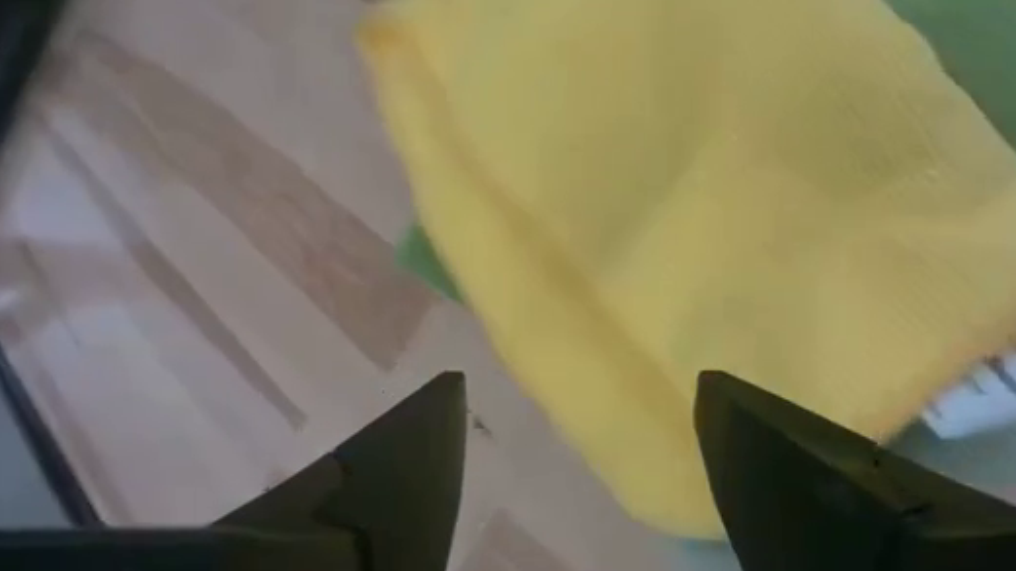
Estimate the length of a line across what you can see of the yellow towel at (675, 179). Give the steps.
Real size ≈ 13.6 cm
Opposite edges: (474, 310), (911, 27)
Apparent size = √((911 − 474)² + (310 − 27)²) = 521 px
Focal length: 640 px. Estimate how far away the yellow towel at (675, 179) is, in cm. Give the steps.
Distance from the camera = focal length × real size / apparent size = 640 × 13.6 / 521 = 16.7 cm
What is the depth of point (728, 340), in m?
0.168
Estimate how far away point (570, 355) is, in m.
0.184
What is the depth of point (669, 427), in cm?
17.0
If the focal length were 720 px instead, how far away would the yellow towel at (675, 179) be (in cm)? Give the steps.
Distance from the camera = focal length × real size / apparent size = 720 × 13.6 / 521 = 18.8 cm
